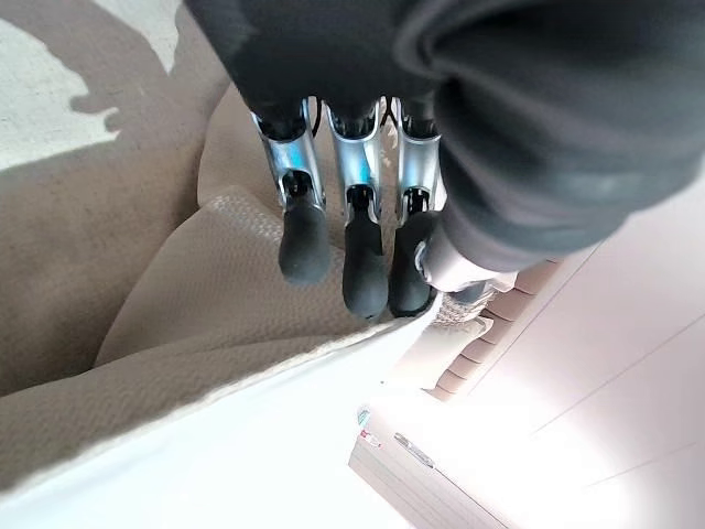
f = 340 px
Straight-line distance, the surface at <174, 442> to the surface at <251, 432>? about 3.7 centimeters
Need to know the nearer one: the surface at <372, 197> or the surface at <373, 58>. the surface at <373, 58>
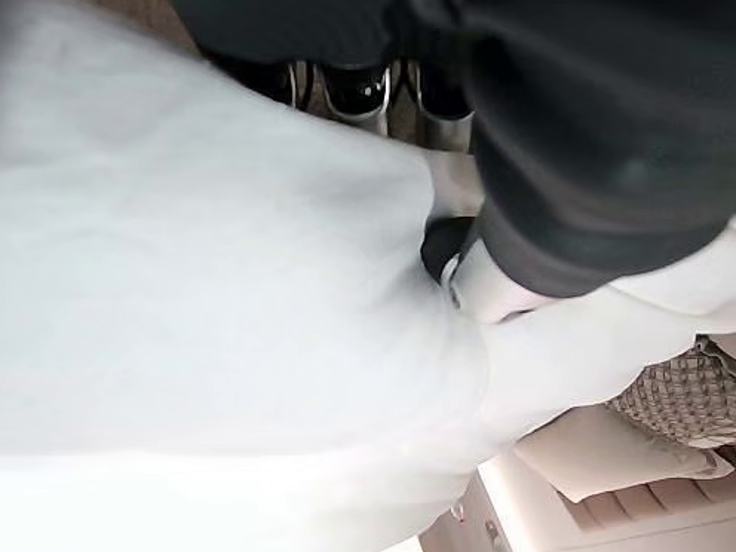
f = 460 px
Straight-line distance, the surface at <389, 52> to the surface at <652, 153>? about 5.8 centimeters
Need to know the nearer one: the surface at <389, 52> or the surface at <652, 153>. the surface at <652, 153>
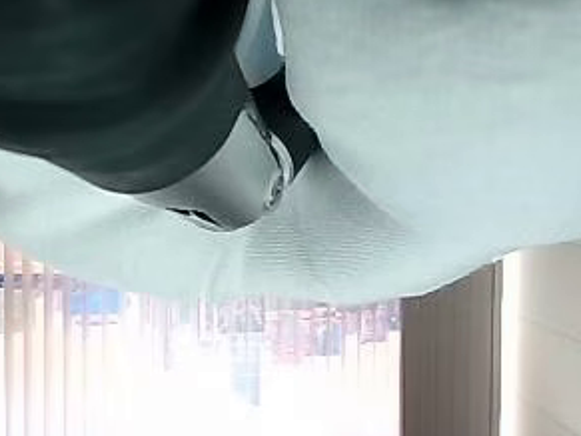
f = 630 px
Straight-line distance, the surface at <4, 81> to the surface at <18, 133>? about 1.0 centimeters
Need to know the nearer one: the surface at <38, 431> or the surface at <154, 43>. the surface at <154, 43>
